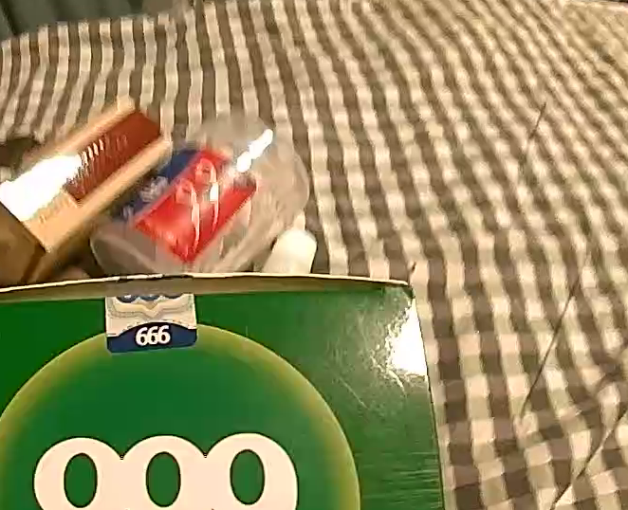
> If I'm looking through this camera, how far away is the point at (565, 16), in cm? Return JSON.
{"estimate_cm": 45.3}
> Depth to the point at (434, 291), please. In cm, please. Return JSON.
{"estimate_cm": 26.2}
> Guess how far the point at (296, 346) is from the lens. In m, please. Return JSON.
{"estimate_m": 0.094}
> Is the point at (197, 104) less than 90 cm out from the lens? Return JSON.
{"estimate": true}
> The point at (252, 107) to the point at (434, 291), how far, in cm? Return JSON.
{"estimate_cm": 18.2}
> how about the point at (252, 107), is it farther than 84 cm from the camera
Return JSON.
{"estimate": false}
